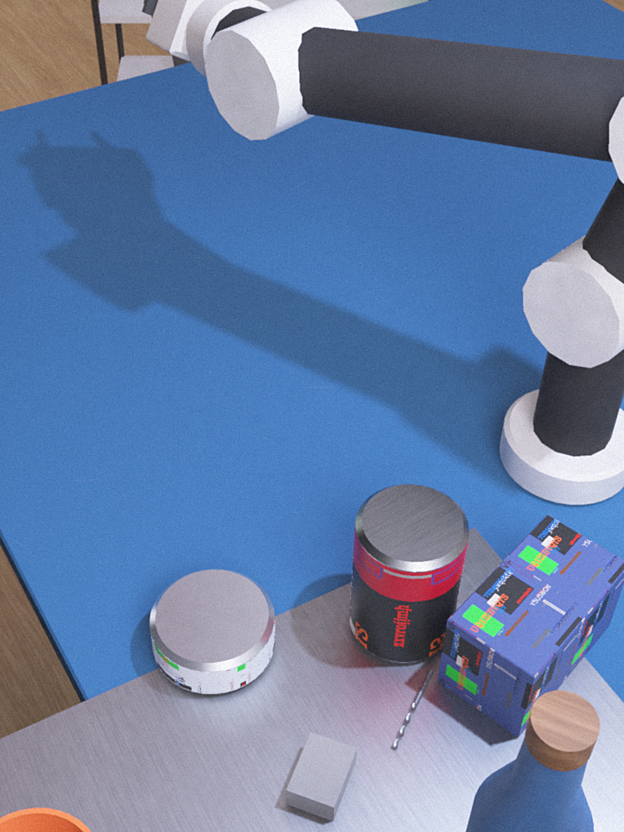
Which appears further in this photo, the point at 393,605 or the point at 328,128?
the point at 328,128

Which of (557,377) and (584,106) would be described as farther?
(557,377)

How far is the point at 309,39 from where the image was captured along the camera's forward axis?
795mm

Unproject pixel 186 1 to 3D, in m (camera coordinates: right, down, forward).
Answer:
(-0.101, -0.332, 0.898)

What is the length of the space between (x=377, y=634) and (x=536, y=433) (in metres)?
0.231

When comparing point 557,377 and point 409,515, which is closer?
point 409,515

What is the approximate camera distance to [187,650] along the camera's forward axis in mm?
741

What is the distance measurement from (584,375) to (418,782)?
1.024 ft

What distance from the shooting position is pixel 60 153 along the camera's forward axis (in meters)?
1.246

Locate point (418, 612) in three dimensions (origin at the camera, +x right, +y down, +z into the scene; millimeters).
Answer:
(69, 128, 732)

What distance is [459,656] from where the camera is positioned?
0.732 metres

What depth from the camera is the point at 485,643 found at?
2.311 feet

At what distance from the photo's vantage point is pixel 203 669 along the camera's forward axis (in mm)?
734

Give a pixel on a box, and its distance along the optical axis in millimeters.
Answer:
(530, 622), 716 millimeters

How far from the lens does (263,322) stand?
1.041 m

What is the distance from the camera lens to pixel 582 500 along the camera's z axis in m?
0.877

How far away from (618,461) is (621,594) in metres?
0.107

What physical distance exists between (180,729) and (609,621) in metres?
0.309
